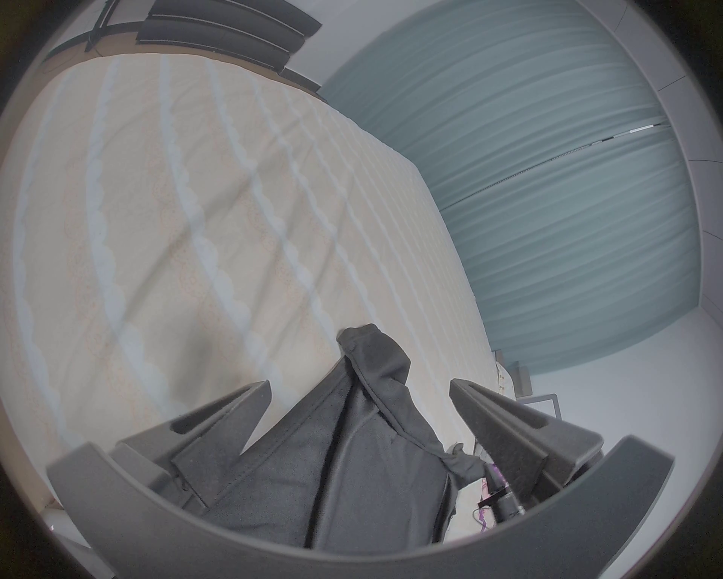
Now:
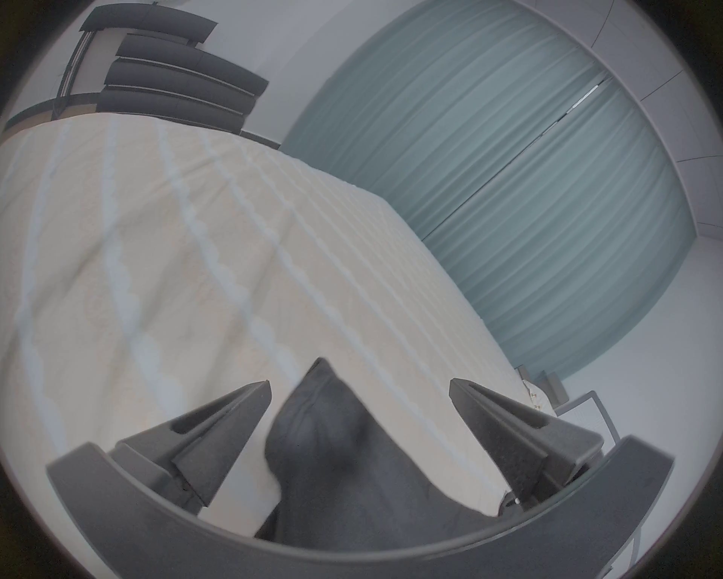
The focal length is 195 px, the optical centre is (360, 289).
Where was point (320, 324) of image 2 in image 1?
[367, 256]
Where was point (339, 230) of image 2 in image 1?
[380, 194]
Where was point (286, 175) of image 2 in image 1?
[345, 139]
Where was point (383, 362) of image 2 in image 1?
[397, 290]
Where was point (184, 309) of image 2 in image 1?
[306, 231]
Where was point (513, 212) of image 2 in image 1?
[530, 211]
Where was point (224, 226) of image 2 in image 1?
[317, 181]
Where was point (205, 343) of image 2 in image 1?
[318, 252]
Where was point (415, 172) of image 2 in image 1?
[449, 146]
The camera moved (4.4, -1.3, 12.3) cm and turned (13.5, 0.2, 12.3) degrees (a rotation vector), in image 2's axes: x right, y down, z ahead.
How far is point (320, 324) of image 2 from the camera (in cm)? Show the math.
Match in image 1: (367, 256)
Lens distortion: small
Corrected for the turn = (367, 256) rotated by (-13.5, -0.2, -12.3) degrees = (364, 301)
Parallax in x = 364 - 320 = 44 px
Pixels from centre = 364 - 360 = 4 px
Depth = (focal length * move right - pixels from centre * move ahead) / parallax = (195 * 4.4 - 4 * 12.3) / 44 = (858 - 49.2) / 44 = 808.8 / 44 = 18.4 cm
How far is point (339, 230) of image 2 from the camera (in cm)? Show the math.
Match in image 1: (380, 194)
Lens distortion: small
Corrected for the turn = (380, 194) rotated by (-13.5, -0.2, -12.3) degrees = (363, 244)
Parallax in x = 363 - 339 = 24 px
Pixels from centre = 363 - 360 = 3 px
Depth = (focal length * move right - pixels from centre * move ahead) / parallax = (195 * 4.4 - 3 * 12.3) / 24 = (858 - 36.9) / 24 = 821.1 / 24 = 34.2 cm
